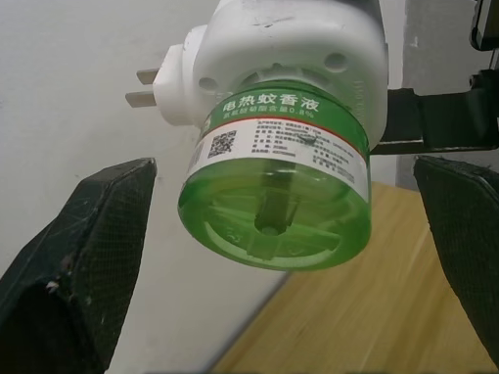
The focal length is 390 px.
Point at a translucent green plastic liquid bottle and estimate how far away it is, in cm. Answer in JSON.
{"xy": [275, 198], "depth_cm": 7.8}
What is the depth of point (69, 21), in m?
0.231
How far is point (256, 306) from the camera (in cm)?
42.5
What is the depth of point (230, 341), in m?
0.393
